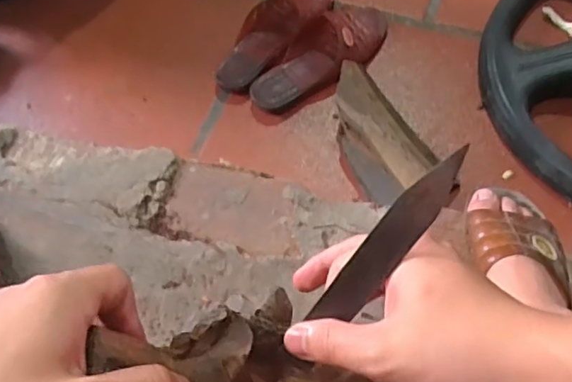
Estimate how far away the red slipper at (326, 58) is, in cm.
80.4
